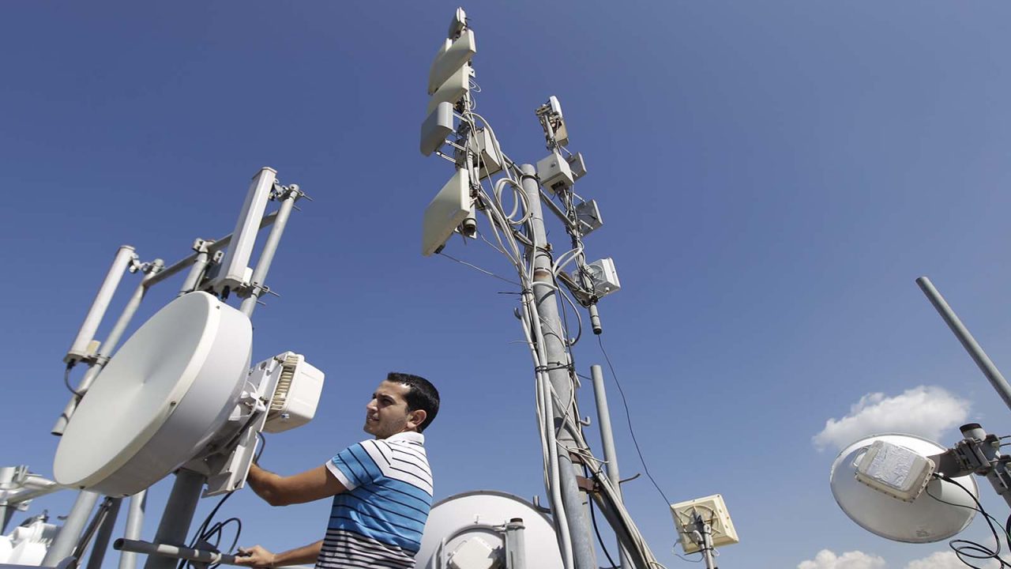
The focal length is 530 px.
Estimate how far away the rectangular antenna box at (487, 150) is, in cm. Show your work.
Opposite edges: (480, 128), (493, 174)
Physical size ≈ 39.0 cm
Size in the image = √((493 − 480)² + (174 − 128)²) = 48 px
Depth = focal length × physical size ÷ size in the image = 530 × 39.0 ÷ 48 = 430.6 cm
